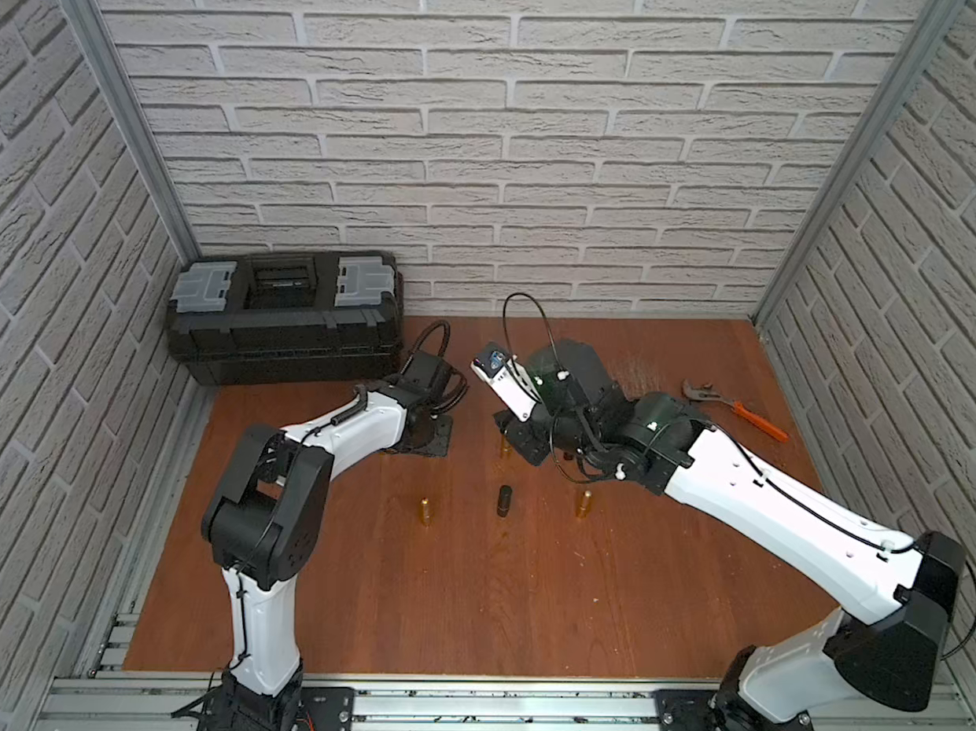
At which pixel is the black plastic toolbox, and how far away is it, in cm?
(292, 315), 98.2 cm
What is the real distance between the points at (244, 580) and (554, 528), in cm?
52.9
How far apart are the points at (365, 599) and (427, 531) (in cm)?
14.3
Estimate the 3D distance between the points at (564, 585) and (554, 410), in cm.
43.6
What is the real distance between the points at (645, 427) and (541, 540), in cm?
47.2
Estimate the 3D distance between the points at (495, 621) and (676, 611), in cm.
27.2
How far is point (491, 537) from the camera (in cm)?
92.3
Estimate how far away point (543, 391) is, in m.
0.548
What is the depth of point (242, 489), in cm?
53.0
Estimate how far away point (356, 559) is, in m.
0.897
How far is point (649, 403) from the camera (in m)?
0.540
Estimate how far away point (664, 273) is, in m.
1.194
